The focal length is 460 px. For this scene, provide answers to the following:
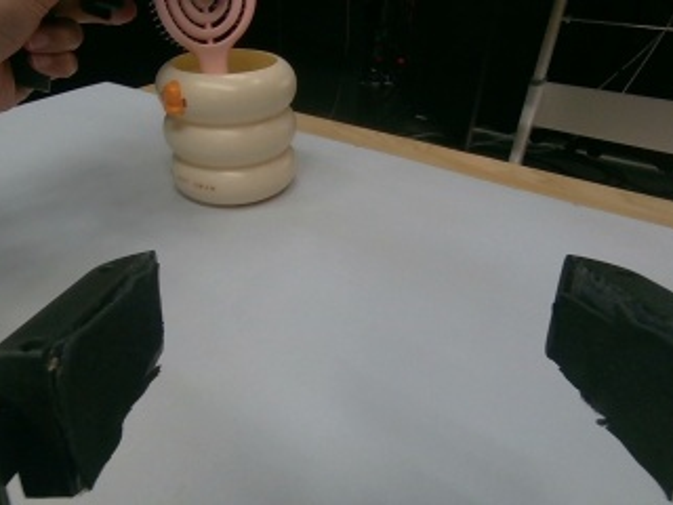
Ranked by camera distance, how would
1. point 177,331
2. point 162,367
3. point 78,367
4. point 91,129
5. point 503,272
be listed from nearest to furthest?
point 78,367
point 162,367
point 177,331
point 503,272
point 91,129

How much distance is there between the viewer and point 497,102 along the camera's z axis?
1679 millimetres

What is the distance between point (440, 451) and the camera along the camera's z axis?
19.5cm

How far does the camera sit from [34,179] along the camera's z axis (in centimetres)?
37.7

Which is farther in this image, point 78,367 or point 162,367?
point 162,367

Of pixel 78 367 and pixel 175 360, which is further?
pixel 175 360

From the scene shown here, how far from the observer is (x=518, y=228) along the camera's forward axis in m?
0.343

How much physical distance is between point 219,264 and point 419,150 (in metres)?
0.292

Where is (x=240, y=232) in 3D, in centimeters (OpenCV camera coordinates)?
(-6.9, -1.4, 32.4)

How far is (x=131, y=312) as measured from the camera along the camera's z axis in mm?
77

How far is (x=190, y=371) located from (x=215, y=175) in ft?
0.521

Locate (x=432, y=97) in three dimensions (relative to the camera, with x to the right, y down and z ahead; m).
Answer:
(0.383, -0.626, 1.875)

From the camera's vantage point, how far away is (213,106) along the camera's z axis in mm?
299

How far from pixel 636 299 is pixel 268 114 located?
0.942 ft

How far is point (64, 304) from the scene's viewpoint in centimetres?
6.9

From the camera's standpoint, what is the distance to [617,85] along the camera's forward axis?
1.572 metres

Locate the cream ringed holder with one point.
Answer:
[230,131]

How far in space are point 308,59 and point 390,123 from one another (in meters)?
0.548
